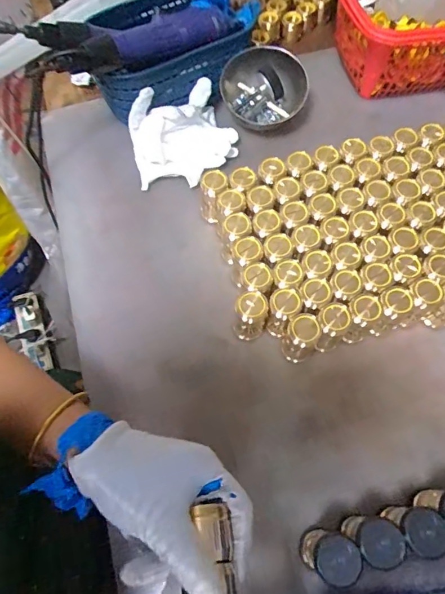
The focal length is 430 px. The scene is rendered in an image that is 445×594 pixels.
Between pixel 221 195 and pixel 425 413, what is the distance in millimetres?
311

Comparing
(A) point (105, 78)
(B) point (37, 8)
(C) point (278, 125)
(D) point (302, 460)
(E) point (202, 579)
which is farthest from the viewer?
(B) point (37, 8)

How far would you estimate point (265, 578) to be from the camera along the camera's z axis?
14.80 inches

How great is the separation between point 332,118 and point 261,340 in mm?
340

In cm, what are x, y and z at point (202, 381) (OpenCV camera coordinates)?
(-2.1, 9.1, 46.2)

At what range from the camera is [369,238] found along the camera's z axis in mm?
444

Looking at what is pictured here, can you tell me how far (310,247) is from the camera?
1.465 feet

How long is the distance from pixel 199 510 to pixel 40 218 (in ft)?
2.65

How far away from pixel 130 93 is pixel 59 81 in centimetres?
16.7

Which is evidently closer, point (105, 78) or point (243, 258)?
point (243, 258)

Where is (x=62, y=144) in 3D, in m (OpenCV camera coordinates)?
(-0.219, -0.208, 0.592)

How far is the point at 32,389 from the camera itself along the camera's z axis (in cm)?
32.8

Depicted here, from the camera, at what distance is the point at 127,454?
280 millimetres

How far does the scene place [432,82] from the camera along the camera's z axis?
1.917ft

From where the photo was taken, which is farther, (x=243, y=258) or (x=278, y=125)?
(x=278, y=125)

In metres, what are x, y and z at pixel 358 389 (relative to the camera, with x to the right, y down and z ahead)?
(0.141, 0.096, 0.449)

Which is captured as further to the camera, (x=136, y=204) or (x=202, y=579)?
(x=136, y=204)

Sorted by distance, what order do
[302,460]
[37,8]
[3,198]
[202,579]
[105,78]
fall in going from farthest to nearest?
[3,198], [37,8], [105,78], [302,460], [202,579]

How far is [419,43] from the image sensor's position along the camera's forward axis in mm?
517

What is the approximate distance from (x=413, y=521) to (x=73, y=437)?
262 mm

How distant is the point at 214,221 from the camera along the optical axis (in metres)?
0.53

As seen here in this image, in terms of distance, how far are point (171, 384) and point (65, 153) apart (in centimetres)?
35.2

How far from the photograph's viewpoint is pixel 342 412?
0.44 meters
